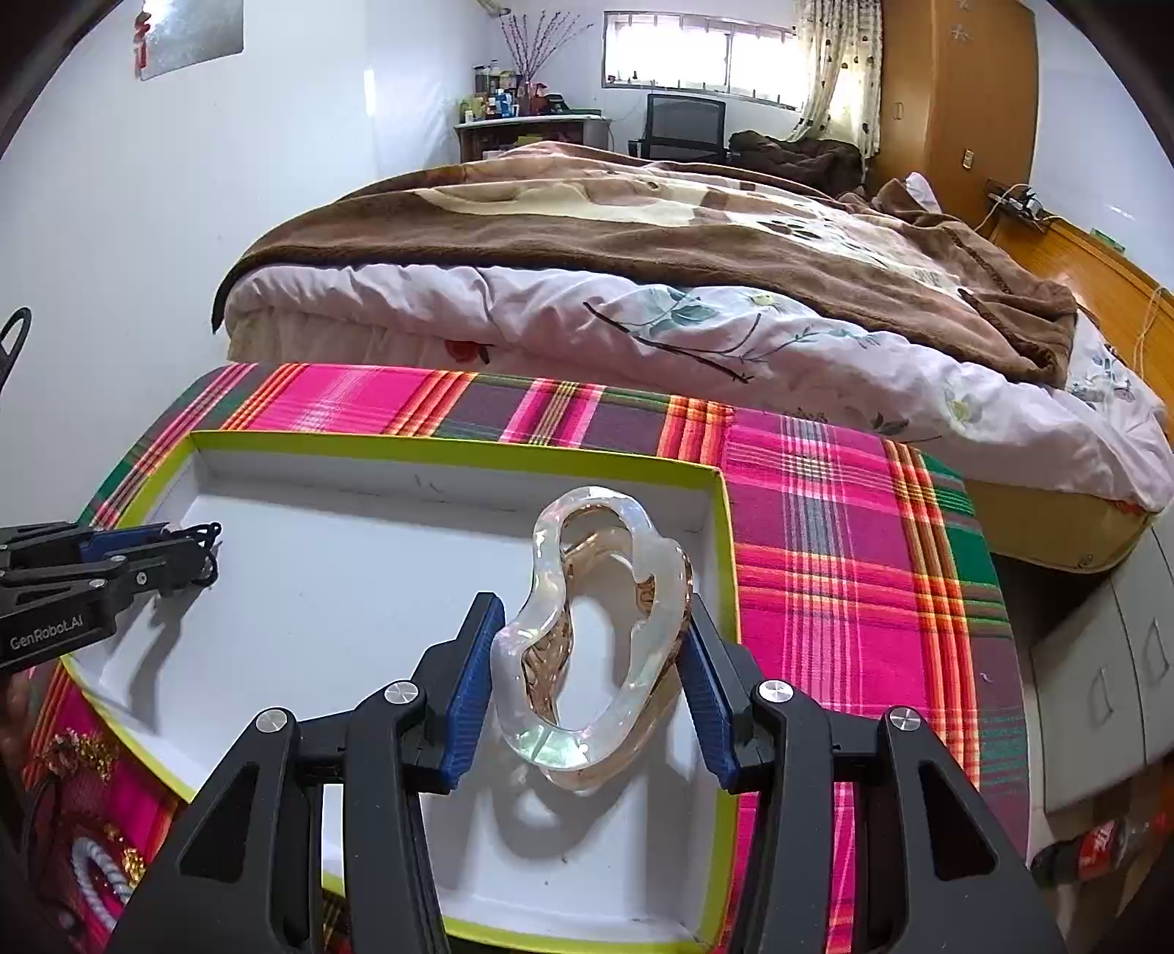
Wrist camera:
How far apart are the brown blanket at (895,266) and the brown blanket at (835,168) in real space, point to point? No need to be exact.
1493 mm.
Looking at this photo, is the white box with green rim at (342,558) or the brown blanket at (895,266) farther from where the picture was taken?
The brown blanket.
